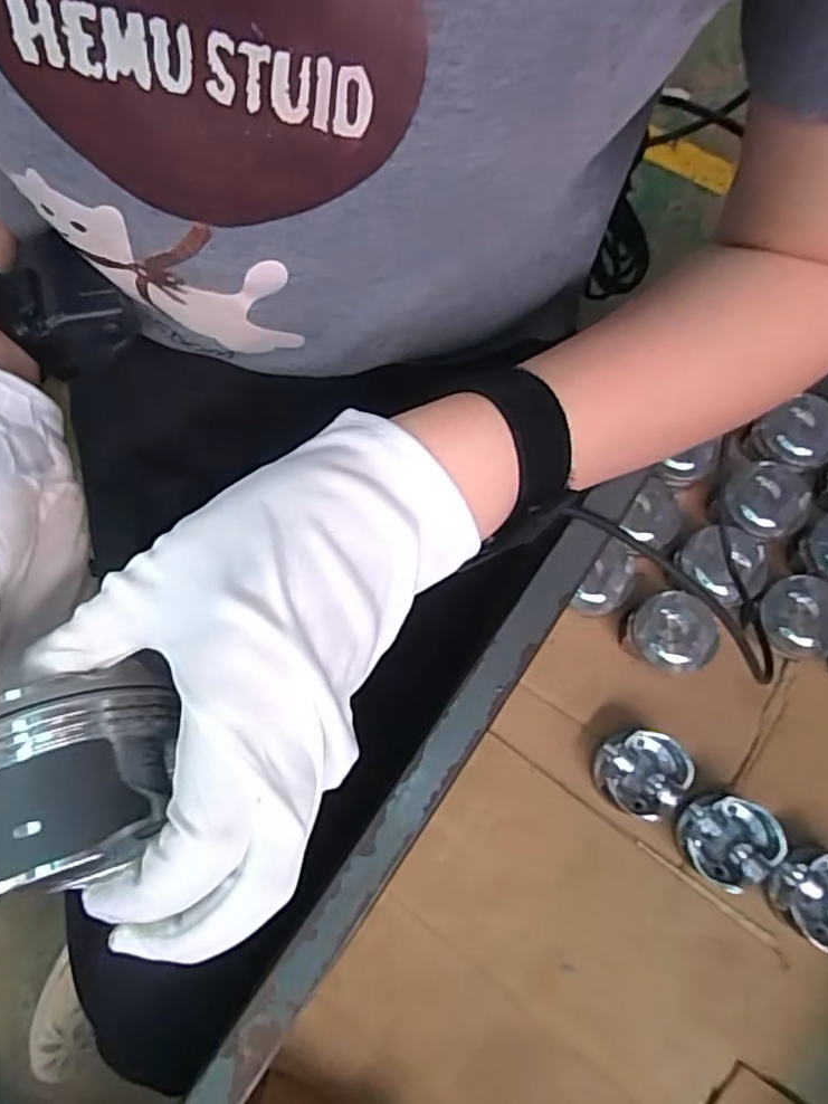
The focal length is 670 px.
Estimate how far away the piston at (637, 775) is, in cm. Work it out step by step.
Edges: (591, 774), (695, 774)
True size: about 10.6 cm
Size in the image = 695 - 591 = 104 px
Distance from the camera = focal length * true size / size in the image = 670 * 10.6 / 104 = 68.3 cm
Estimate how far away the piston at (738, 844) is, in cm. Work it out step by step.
Edges: (677, 843), (788, 843)
True size: about 11.0 cm
Size in the image = 788 - 677 = 111 px
Distance from the camera = focal length * true size / size in the image = 670 * 11.0 / 111 = 66.4 cm
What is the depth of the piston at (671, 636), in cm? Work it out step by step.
Edges: (623, 631), (719, 631)
True size: about 10.3 cm
Size in the image = 719 - 623 = 96 px
Distance from the camera = focal length * true size / size in the image = 670 * 10.3 / 96 = 71.9 cm
